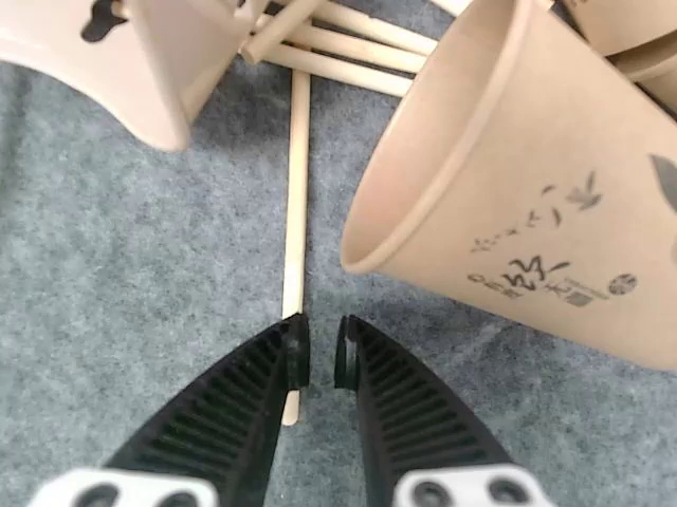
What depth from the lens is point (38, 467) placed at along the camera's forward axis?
0.416 feet

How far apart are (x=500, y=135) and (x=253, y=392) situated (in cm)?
6.9

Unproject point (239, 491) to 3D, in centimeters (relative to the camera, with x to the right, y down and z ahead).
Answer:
(-1.8, 3.8, 7.7)

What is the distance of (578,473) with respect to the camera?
14.8 centimetres

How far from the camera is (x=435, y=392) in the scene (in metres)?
0.098

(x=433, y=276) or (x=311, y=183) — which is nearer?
(x=433, y=276)

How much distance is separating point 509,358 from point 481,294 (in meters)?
0.056

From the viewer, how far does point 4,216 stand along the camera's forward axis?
0.436 ft

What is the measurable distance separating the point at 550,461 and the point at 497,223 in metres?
0.098

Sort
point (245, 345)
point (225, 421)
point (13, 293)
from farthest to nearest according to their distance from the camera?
point (13, 293) > point (245, 345) > point (225, 421)

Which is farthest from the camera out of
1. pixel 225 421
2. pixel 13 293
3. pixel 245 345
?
pixel 13 293

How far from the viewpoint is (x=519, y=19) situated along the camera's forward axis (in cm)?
7.9

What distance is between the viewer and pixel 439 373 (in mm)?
145

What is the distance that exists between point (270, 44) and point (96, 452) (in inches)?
4.76

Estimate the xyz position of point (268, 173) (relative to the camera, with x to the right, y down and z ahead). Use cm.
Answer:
(-2.5, -2.5, 14.5)

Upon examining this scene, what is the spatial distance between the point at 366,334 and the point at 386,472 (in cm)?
4.4

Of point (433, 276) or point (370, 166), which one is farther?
point (370, 166)

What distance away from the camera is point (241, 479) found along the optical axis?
0.078m

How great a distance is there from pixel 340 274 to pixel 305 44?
0.073 metres

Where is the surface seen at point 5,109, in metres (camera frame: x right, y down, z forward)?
(-0.098, -0.042, 0.136)

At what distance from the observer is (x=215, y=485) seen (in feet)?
0.251

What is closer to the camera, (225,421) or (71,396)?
(225,421)

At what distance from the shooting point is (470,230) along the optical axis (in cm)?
8.8
